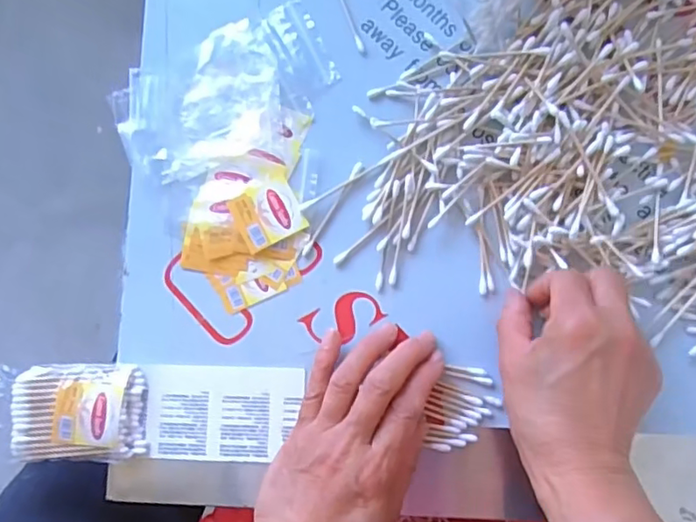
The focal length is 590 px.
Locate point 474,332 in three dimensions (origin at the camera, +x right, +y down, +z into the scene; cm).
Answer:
(8.1, 4.6, 37.3)

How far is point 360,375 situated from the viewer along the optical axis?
350mm

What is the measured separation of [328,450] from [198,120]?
0.772 feet

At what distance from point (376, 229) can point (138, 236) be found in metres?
0.159

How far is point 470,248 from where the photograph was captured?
0.377 meters

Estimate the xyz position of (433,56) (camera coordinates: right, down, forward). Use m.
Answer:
(0.058, -0.138, 0.396)

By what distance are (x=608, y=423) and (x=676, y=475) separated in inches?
4.60

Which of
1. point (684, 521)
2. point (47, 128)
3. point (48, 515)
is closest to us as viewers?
point (684, 521)

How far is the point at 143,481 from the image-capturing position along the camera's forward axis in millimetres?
386

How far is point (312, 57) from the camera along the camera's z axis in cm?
40.4

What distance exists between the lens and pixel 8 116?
897 millimetres

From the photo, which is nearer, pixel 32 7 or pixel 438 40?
pixel 438 40

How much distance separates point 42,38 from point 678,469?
0.993 meters

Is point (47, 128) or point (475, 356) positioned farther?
point (47, 128)

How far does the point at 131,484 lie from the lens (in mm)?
386

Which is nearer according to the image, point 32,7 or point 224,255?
point 224,255

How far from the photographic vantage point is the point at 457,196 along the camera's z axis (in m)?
0.376

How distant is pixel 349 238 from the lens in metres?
0.388

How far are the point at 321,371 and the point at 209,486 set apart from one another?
0.110 metres

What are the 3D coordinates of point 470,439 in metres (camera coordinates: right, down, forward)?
(0.077, 0.111, 0.364)

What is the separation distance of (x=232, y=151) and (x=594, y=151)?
0.766 ft

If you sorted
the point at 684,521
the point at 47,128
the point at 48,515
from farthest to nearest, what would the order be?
the point at 47,128 → the point at 48,515 → the point at 684,521

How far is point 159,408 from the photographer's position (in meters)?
0.388
